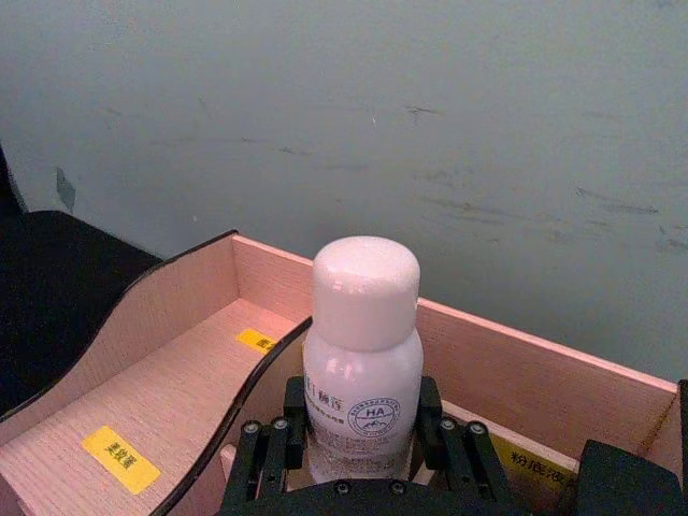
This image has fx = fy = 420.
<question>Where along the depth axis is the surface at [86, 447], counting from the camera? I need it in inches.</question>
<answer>~8.4in.</answer>
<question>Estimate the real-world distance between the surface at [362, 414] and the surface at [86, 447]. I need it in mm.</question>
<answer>~168mm.</answer>
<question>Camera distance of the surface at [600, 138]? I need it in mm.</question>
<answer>~223mm.</answer>
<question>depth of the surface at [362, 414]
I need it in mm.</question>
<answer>~129mm.</answer>
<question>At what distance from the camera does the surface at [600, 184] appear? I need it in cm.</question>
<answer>~23.2cm.</answer>
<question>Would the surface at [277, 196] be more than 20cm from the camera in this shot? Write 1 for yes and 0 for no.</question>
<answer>1</answer>
